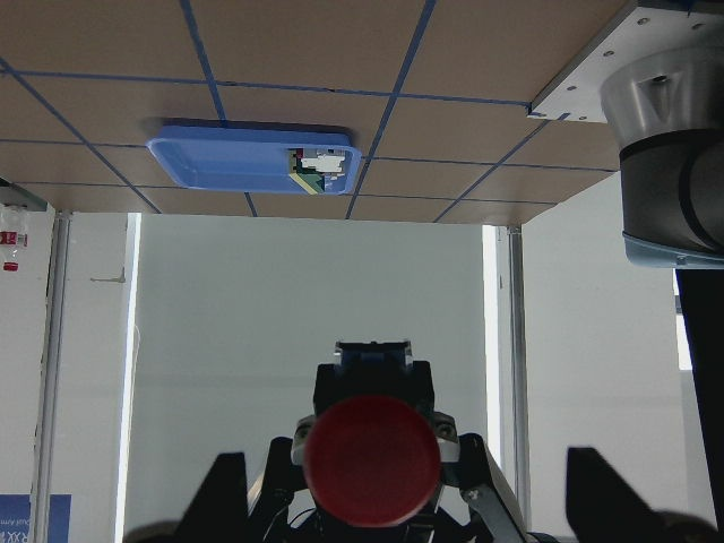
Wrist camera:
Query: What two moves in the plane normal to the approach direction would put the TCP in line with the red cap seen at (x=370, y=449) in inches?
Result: The offset is 0.4 inches left and 0.4 inches up.
